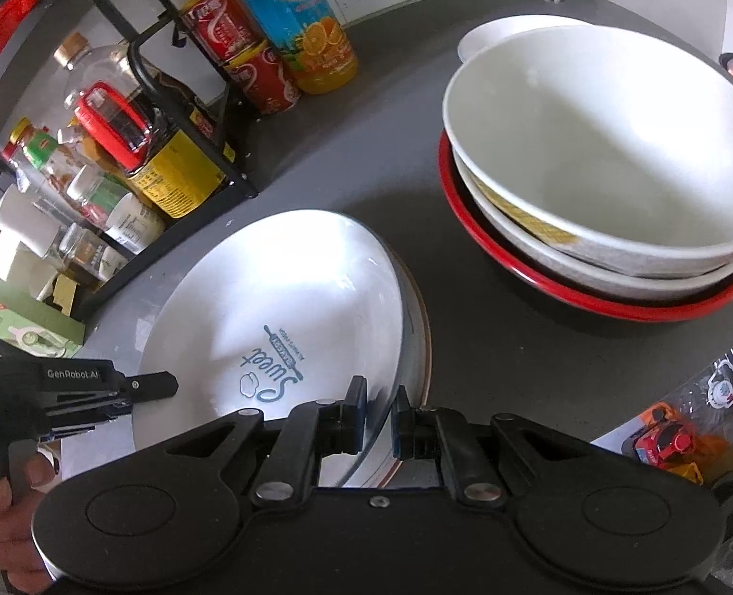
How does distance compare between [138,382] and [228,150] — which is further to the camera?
[228,150]

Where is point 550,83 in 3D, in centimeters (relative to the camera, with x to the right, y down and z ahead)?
(10.1, -12.0, 15.0)

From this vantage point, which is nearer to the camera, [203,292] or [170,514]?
[170,514]

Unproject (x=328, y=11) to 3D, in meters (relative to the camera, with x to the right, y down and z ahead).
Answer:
(-0.045, -0.319, 0.296)

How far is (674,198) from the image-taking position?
0.485ft

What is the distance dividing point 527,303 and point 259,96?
1.243 feet

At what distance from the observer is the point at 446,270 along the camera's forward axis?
8.31 inches

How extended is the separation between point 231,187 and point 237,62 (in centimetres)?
16.6

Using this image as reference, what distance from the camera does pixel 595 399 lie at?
147 mm

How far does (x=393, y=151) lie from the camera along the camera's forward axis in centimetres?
27.9

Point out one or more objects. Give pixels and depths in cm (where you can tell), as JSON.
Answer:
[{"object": "brown-rimmed plate", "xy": [424, 333]}, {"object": "white plate", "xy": [275, 295], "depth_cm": 21.3}]

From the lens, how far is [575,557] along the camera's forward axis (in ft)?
0.11

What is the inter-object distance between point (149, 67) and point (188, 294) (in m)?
0.28

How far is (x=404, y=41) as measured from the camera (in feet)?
1.23

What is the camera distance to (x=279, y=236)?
0.20m

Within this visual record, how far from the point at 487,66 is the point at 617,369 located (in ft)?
0.55

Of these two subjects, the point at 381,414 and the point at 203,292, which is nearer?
the point at 381,414

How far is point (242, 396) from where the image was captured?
197 millimetres
